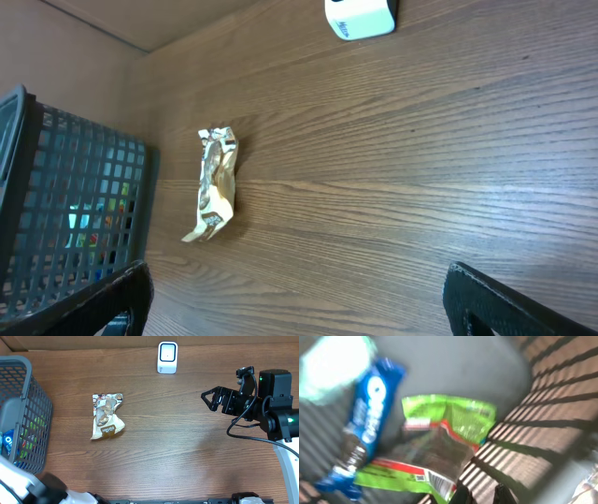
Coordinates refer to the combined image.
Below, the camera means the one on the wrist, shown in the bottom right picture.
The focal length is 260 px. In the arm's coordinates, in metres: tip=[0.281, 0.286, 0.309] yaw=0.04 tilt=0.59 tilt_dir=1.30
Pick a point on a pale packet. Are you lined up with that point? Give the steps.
Pale packet: at (330, 361)
Spot straight below the gripper: (442, 455)
Error right in the image ≈ -0.138 m
Error up in the image ≈ 0.112 m
Image right, in the arm's axes = (cos(yaw), sin(yaw)) = (cos(0.04), sin(0.04)) = (0.999, 0.040)
Image up, in the arm's axes = (-sin(yaw), cos(yaw)) = (-0.040, 0.999)
Move = error right * image right + error up * image up = -0.138 * (0.999, 0.040) + 0.112 * (-0.040, 0.999) = (-0.142, 0.106) m
New position = tip + move = (0.281, 0.286) + (-0.142, 0.106) = (0.139, 0.392) m
Distance to move = sqrt((-0.142)^2 + 0.106^2) = 0.177 m
Lined up (within 0.02 m)? 0.177 >= 0.02, so no
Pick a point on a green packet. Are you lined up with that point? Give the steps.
Green packet: at (443, 417)
Spot straight below the gripper: (442, 455)
Error right in the image ≈ 0.004 m
Error up in the image ≈ 0.049 m
Image right, in the arm's axes = (cos(yaw), sin(yaw)) = (cos(0.04), sin(0.04)) = (0.999, 0.040)
Image up, in the arm's axes = (-sin(yaw), cos(yaw)) = (-0.040, 0.999)
Move = error right * image right + error up * image up = 0.004 * (0.999, 0.040) + 0.049 * (-0.040, 0.999) = (0.002, 0.049) m
New position = tip + move = (0.281, 0.286) + (0.002, 0.049) = (0.283, 0.335) m
Distance to move = sqrt(0.002^2 + 0.049^2) = 0.049 m
Lined up (within 0.02 m)? 0.049 >= 0.02, so no
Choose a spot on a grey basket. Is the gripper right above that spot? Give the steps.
Grey basket: at (581, 354)
Spot straight below the gripper: (442, 455)
Error right in the image ≈ 0.157 m
Error up in the image ≈ 0.121 m
Image right, in the arm's axes = (cos(yaw), sin(yaw)) = (cos(0.04), sin(0.04)) = (0.999, 0.040)
Image up, in the arm's axes = (-sin(yaw), cos(yaw)) = (-0.040, 0.999)
Move = error right * image right + error up * image up = 0.157 * (0.999, 0.040) + 0.121 * (-0.040, 0.999) = (0.152, 0.127) m
New position = tip + move = (0.281, 0.286) + (0.152, 0.127) = (0.433, 0.413) m
Distance to move = sqrt(0.152^2 + 0.127^2) = 0.198 m
Lined up (within 0.02 m)? 0.198 >= 0.02, so no
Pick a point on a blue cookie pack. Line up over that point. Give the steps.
Blue cookie pack: at (366, 424)
Spot straight below the gripper: (442, 455)
Error right in the image ≈ -0.100 m
Error up in the image ≈ 0.036 m
Image right, in the arm's axes = (cos(yaw), sin(yaw)) = (cos(0.04), sin(0.04)) = (0.999, 0.040)
Image up, in the arm's axes = (-sin(yaw), cos(yaw)) = (-0.040, 0.999)
Move = error right * image right + error up * image up = -0.100 * (0.999, 0.040) + 0.036 * (-0.040, 0.999) = (-0.101, 0.032) m
New position = tip + move = (0.281, 0.286) + (-0.101, 0.032) = (0.180, 0.318) m
Distance to move = sqrt((-0.101)^2 + 0.032^2) = 0.106 m
Lined up before moving (within 0.02 m)? 0.106 >= 0.02, so no
